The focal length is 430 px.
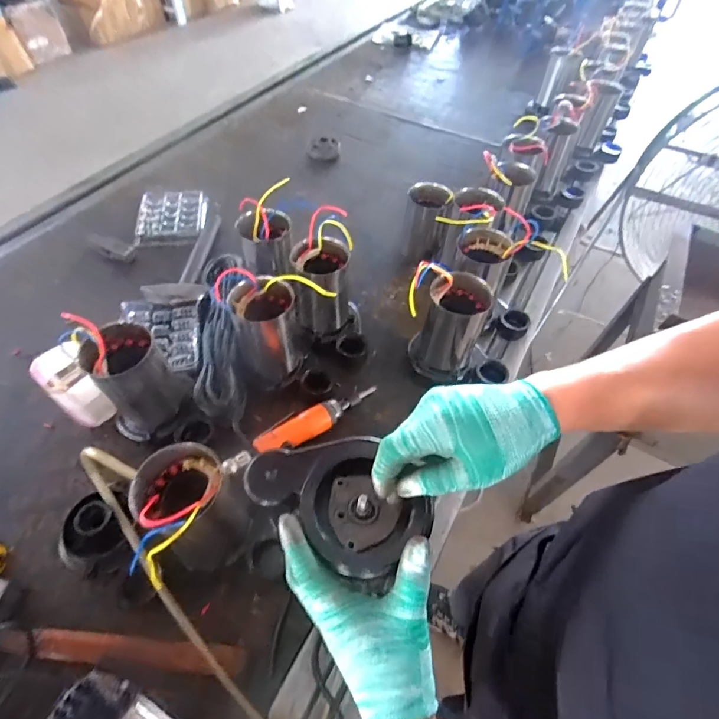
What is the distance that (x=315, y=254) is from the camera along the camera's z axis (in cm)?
69.5

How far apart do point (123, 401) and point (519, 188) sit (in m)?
0.763

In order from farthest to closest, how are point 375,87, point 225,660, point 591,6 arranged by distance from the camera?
point 591,6 > point 375,87 > point 225,660

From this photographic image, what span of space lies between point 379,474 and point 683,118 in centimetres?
155.4

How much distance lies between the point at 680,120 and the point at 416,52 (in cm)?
90.2

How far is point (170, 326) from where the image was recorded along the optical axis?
0.754 m

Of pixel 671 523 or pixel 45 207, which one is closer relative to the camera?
pixel 671 523

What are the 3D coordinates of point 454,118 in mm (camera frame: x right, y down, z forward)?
(283, -722, 1288)

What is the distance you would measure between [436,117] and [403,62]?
404mm

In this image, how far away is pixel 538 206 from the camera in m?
0.969

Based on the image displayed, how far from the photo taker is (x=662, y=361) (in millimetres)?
356

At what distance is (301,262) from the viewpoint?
0.695 meters

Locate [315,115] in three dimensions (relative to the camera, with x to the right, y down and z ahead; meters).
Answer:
(-0.132, -0.730, 1.288)

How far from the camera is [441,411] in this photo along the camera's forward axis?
0.333 meters

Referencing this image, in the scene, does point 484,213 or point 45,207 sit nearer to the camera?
point 484,213

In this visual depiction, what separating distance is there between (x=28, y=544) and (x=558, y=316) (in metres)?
1.726

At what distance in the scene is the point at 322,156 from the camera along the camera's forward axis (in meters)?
1.143

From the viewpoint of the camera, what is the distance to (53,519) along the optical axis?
590 millimetres

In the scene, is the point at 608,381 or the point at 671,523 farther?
the point at 608,381

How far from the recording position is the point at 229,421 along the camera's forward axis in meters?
0.642

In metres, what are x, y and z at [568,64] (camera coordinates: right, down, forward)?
(0.568, -0.803, 1.173)

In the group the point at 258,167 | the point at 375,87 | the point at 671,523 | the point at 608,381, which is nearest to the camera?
the point at 671,523

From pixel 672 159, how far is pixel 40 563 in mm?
1818
